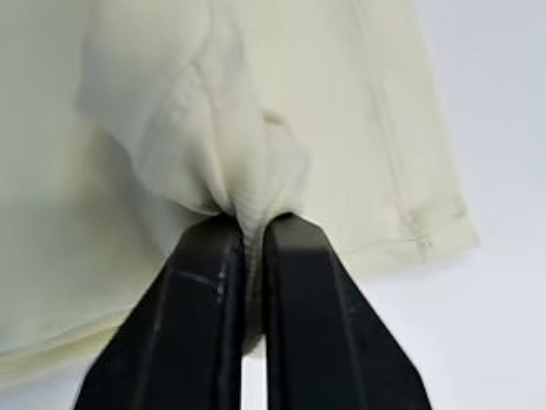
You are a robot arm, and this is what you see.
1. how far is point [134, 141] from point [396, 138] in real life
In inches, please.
Best guess: 4.0 in.
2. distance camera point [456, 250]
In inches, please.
Its depth is about 6.5 in.
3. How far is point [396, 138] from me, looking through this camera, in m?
Around 0.166 m.
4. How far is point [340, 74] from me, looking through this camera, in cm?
That's 16.4 cm.
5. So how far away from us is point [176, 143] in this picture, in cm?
The camera is 8.4 cm from point [176, 143].
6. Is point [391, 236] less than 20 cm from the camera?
yes
